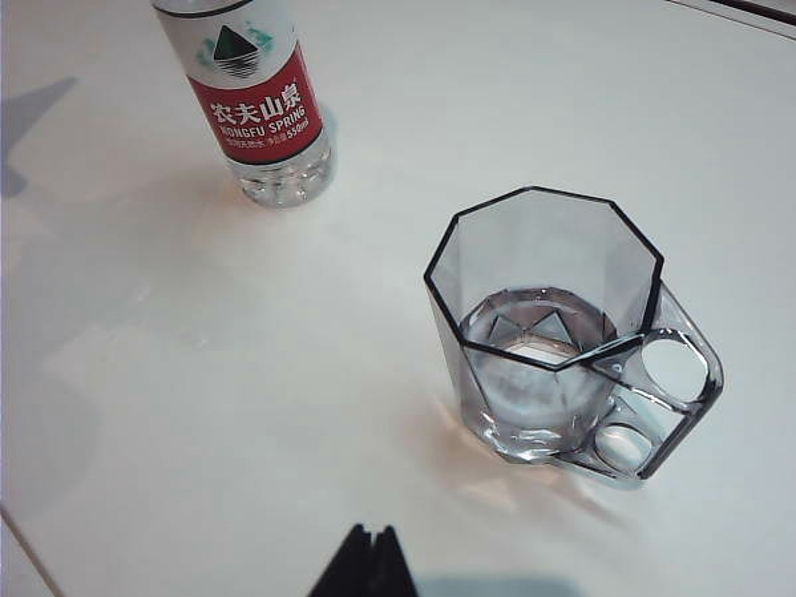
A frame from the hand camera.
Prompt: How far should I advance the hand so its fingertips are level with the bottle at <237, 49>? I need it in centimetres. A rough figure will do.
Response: 24 centimetres.

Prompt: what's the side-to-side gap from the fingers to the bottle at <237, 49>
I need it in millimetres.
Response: 87 millimetres left.

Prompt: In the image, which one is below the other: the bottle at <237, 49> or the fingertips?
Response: The fingertips.

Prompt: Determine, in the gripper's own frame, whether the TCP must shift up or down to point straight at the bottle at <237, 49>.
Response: Up.

